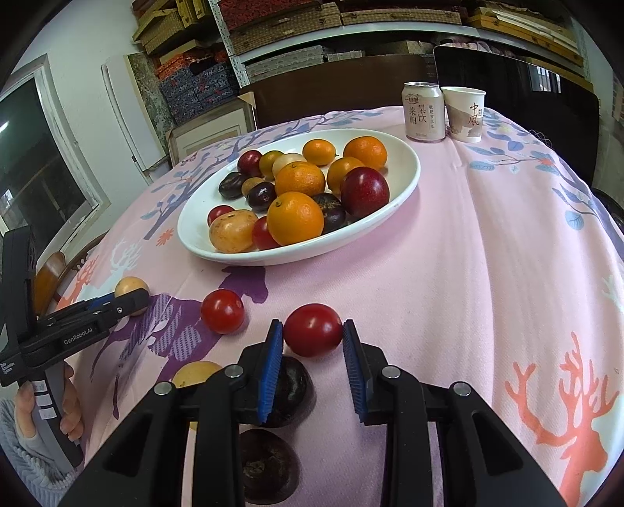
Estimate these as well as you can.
If a laser pointer held at the red tomato-like fruit at (313, 330) put its dot on the yellow fruit at (195, 373), in which direction across the image was it shining, left or right?
Answer:
left
In an upside-down mirrored copy of this picture, flipped only top to bottom, which half holds the yellow fruit at (195, 373): left or right?
Answer:
left
